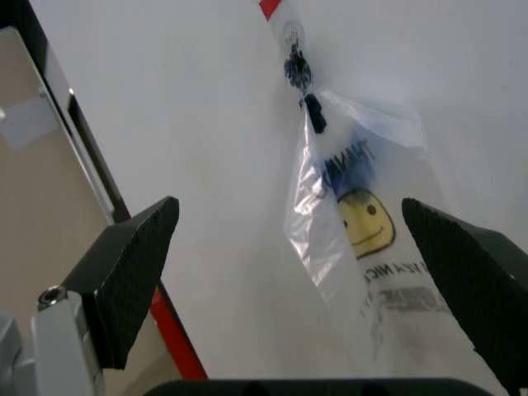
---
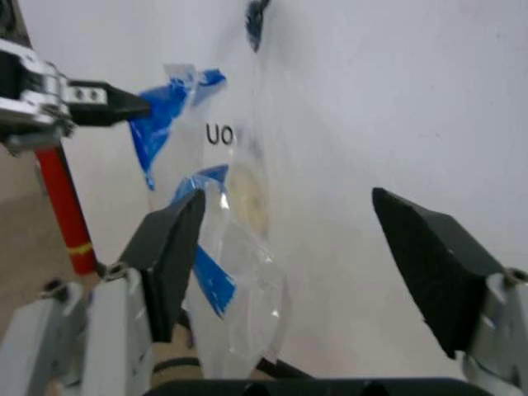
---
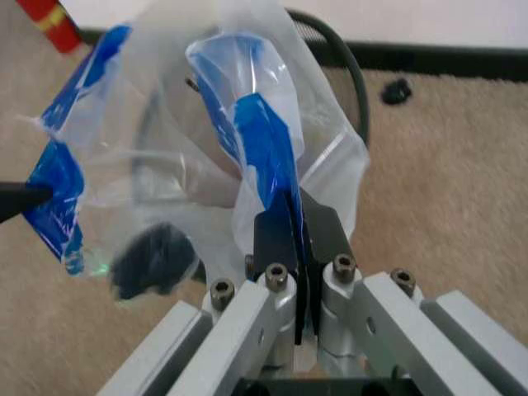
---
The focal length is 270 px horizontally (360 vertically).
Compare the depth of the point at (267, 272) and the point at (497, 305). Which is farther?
point at (497, 305)
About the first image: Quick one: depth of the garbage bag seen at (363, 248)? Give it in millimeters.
443
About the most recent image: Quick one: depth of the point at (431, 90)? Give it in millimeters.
512
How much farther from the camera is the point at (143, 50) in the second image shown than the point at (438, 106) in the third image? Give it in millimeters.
79
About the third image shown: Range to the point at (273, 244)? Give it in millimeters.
101
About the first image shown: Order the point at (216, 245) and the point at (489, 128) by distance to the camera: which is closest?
point at (489, 128)
